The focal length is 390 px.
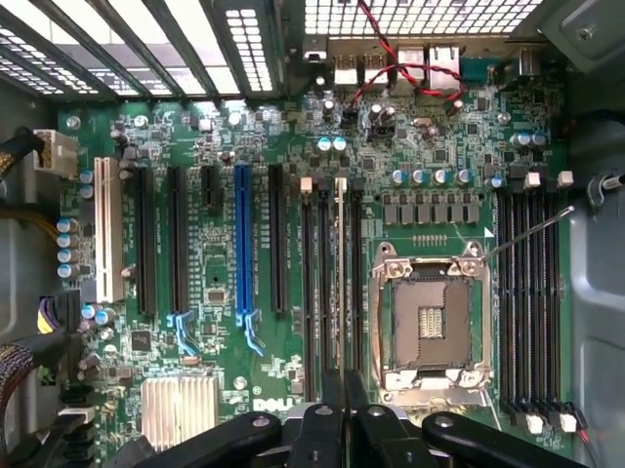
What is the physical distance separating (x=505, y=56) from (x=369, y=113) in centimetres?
8.7

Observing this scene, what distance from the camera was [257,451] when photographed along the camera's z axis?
87mm

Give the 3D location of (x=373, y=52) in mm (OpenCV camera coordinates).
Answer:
(36, -108, 221)

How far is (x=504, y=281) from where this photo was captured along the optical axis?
0.783 feet

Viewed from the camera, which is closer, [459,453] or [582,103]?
[459,453]

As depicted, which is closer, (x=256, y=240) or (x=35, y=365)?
(x=35, y=365)

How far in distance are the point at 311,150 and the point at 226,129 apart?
5.5 centimetres

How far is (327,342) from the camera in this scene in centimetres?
24.0

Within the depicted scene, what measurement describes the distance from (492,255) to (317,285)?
4.45 inches

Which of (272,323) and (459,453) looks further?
(272,323)

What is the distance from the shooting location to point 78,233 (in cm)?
23.7

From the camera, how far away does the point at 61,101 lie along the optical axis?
236mm

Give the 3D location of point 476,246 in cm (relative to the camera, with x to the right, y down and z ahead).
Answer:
(10.5, 0.5, 24.4)

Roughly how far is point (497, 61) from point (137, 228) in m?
0.242

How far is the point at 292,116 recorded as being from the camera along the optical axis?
24.2 centimetres

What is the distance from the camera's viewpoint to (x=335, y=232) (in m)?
0.241

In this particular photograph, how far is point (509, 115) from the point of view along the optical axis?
9.51 inches
